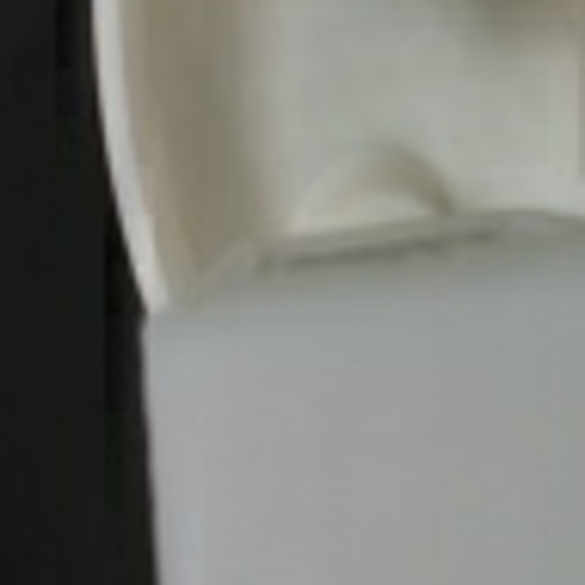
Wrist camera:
Q1. From this vantage point, how far off is the spot at [70, 557] (m)?
A1. 0.173 m

Q2. Which would the camera see as farther away: the spot at [286, 187] or the spot at [15, 378]?
A2. the spot at [15, 378]

Q3. What's the camera's distance to the spot at [329, 15] (m)?
A3. 0.130 m

Q4. In this photo, does the spot at [138, 409] lie less than 0.22 m from the point the shot was taken from?
A4. yes

Q5. Verify: the spot at [274, 33] has smaller depth from the camera than the spot at [46, 341].
A5. yes

Q6. what's the real distance the spot at [46, 341] to the spot at [274, 33]
Answer in m.
A6. 0.059 m

